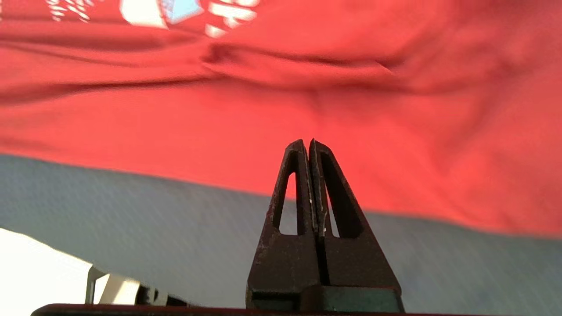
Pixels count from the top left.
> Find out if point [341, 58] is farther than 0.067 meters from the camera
yes
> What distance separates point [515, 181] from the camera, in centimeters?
It's about 14.2 centimeters away.
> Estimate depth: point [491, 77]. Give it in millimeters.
Maybe 137 millimeters.
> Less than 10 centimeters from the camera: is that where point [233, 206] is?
no
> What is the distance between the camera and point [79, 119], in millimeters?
176 millimeters from the camera.
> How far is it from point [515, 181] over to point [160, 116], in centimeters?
It's about 19.7 centimeters.
